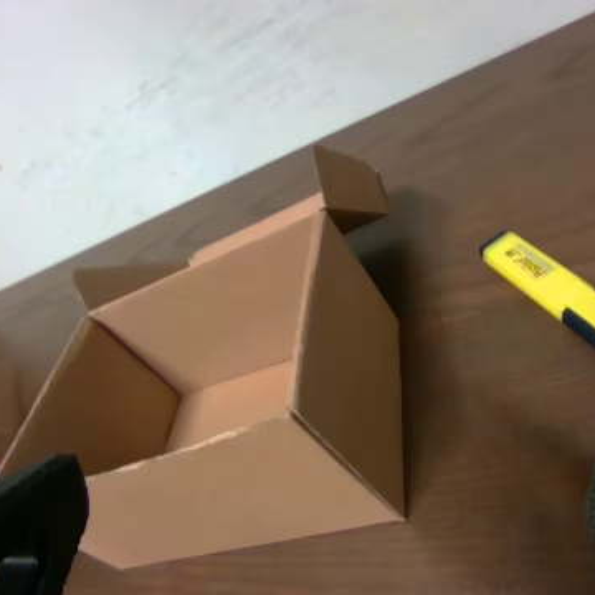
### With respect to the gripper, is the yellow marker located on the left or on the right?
Right.

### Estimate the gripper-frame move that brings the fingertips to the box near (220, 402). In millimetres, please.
82 millimetres left, 163 millimetres down, 252 millimetres forward.

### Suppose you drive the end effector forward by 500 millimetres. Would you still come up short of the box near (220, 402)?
No.

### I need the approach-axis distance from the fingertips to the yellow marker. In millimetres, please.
160 millimetres.

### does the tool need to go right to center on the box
No.

